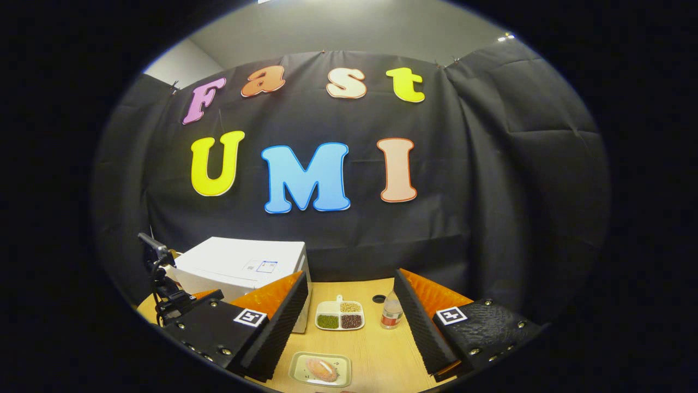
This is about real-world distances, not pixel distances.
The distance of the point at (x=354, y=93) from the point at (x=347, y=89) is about 43 millimetres.
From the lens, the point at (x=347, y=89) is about 647 millimetres away.
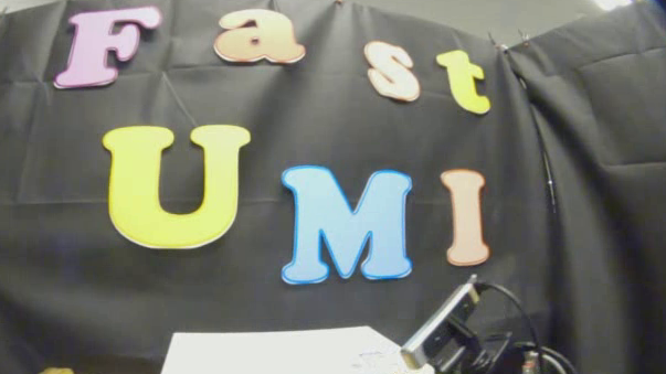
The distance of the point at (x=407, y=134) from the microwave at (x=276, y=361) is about 806 millimetres.
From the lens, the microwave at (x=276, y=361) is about 494 millimetres away.
